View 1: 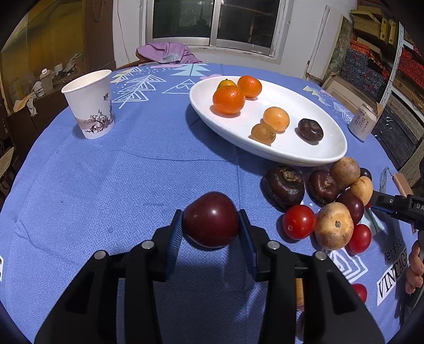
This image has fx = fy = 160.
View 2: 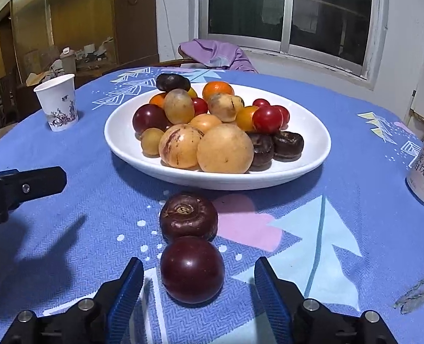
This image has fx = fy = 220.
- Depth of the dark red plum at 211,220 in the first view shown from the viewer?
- Roughly 97 millimetres
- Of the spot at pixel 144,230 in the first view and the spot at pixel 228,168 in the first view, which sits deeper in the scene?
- The spot at pixel 228,168 in the first view
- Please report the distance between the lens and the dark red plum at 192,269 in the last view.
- Roughly 108 millimetres
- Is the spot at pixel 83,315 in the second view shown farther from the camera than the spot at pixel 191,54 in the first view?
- No
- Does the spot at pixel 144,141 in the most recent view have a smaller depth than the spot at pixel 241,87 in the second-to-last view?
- Yes
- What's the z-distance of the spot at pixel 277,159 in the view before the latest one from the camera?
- Roughly 153 millimetres
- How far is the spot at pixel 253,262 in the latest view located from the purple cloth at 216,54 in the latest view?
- Roughly 1096 millimetres
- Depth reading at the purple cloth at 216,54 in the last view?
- Roughly 1017 millimetres
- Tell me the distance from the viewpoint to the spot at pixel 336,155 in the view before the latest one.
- Roughly 161 millimetres
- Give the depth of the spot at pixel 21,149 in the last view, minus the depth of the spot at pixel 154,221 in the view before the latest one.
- 136 millimetres
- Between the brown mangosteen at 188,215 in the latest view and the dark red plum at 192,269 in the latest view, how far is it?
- Roughly 47 millimetres
